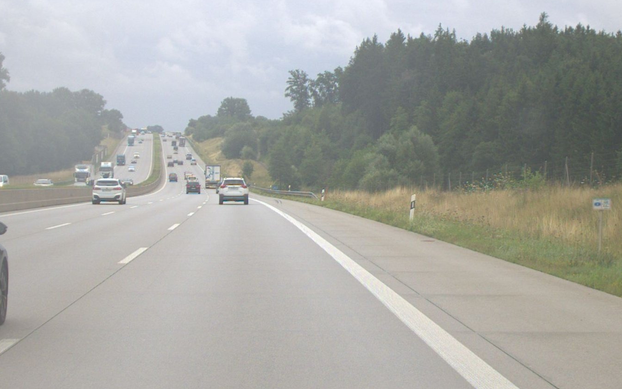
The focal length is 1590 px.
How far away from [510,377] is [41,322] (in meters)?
5.86

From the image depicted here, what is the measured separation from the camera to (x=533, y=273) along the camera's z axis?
24.9m

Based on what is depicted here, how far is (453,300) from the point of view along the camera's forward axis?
63.8 ft

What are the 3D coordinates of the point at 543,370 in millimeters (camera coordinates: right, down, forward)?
(1844, 1385, 12651)

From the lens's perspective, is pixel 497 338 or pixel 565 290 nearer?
pixel 497 338

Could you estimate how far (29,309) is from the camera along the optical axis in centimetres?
1780

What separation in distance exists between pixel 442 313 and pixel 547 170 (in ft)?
134

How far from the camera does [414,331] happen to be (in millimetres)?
15549

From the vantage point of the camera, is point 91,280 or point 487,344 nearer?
point 487,344

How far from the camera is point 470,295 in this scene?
20280 mm

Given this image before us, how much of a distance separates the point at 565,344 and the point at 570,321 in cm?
250

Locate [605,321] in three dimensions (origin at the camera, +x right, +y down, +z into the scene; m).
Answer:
(3.12, 1.34, 16.94)

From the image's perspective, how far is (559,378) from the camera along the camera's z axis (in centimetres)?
1215

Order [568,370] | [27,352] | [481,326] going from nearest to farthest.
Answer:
[568,370], [27,352], [481,326]

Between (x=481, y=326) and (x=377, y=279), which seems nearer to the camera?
(x=481, y=326)

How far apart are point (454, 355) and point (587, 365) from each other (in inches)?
45.8

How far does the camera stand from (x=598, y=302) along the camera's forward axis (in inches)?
758

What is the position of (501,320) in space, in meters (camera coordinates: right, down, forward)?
(2.02, 1.33, 16.94)

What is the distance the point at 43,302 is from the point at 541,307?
19.1 feet

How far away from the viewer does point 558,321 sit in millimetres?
16981

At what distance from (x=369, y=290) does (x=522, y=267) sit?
19.7 ft

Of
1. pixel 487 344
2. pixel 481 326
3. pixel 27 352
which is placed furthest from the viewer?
pixel 481 326

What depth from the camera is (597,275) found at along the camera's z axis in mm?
23540
